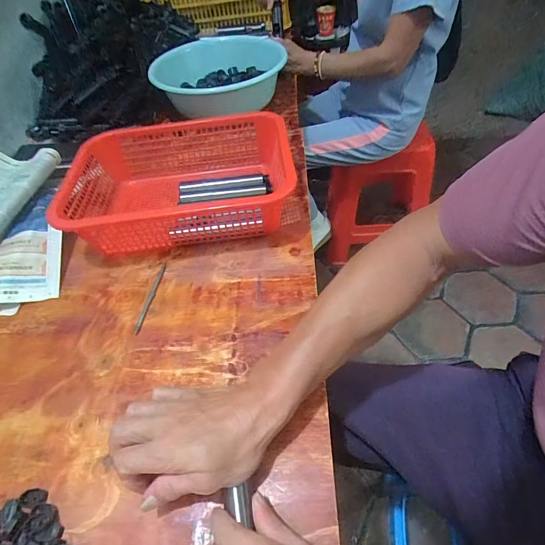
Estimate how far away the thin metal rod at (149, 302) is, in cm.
47.2
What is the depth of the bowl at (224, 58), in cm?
81.5
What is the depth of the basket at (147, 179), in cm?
56.7
